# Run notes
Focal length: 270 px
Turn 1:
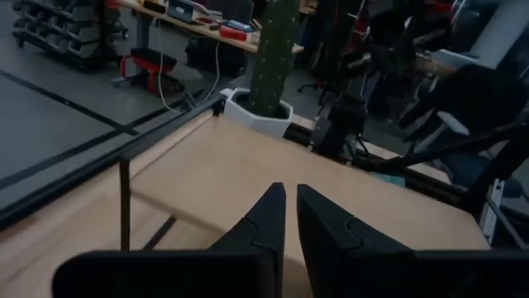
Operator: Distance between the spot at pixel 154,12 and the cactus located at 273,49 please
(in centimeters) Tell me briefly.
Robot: Estimated: 228 centimeters.
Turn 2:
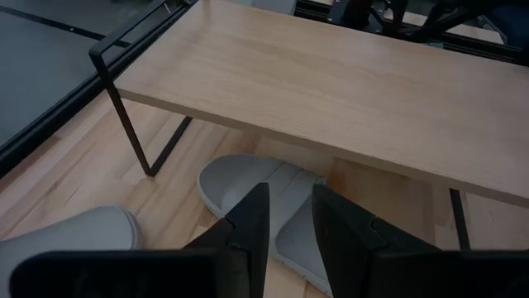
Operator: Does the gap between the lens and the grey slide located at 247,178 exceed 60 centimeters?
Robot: no
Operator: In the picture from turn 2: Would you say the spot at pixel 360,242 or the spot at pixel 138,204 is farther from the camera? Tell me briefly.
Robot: Looks like the spot at pixel 138,204.
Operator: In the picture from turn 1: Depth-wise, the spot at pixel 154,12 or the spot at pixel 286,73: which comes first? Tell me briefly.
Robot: I'd say the spot at pixel 286,73.
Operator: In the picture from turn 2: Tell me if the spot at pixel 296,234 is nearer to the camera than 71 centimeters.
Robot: yes
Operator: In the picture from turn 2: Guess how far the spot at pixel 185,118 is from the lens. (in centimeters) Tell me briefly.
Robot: Approximately 42 centimeters.
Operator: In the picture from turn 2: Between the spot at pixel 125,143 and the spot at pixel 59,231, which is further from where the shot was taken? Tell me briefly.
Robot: Looks like the spot at pixel 125,143.
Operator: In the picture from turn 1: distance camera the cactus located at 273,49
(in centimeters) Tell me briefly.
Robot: 47 centimeters, roughly.
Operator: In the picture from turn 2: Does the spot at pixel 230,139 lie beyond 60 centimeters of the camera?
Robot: no
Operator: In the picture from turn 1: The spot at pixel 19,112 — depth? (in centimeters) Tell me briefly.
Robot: About 200 centimeters.
